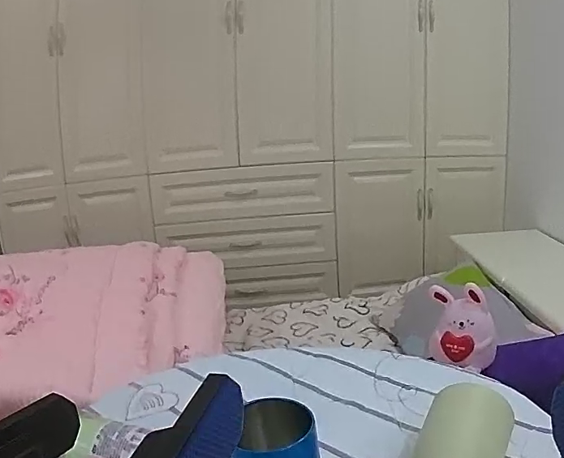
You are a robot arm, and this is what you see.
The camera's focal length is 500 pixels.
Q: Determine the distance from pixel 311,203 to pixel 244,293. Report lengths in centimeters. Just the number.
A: 48.7
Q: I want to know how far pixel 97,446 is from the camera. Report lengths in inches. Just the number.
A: 14.8
